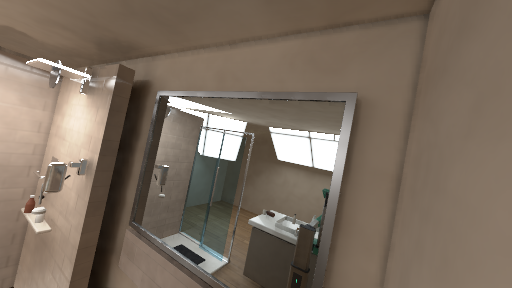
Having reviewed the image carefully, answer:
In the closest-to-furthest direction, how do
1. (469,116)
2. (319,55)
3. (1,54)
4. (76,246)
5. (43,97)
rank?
(469,116) → (319,55) → (76,246) → (1,54) → (43,97)

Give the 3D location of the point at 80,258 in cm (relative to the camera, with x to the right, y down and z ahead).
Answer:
(-132.9, 86.7, 142.5)

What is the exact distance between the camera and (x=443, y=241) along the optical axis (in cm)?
30.9

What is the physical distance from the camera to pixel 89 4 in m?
1.142

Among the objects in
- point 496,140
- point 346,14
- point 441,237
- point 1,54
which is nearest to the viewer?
point 496,140

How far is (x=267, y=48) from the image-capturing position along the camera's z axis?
1.122 meters

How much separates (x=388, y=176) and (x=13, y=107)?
10.361 feet

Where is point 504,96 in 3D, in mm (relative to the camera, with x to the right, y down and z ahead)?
(295, -56, 223)

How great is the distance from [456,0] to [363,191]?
64.1cm

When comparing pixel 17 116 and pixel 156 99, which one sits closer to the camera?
pixel 156 99

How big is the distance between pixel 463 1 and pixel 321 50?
22.96 inches

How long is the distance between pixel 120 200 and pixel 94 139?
0.592 m

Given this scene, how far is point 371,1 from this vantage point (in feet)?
2.466

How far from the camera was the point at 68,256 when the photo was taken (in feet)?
4.787

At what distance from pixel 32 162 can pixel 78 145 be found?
3.085 ft

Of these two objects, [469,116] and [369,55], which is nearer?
[469,116]

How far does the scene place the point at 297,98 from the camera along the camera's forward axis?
92.1cm

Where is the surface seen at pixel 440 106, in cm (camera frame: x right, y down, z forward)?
(42.9, -8.7, 43.8)

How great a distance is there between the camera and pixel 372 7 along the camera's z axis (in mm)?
778

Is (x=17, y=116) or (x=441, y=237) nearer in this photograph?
(x=441, y=237)

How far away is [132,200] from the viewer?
1.616 metres

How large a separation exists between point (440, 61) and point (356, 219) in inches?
24.09

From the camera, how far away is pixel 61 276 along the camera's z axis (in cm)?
147.5
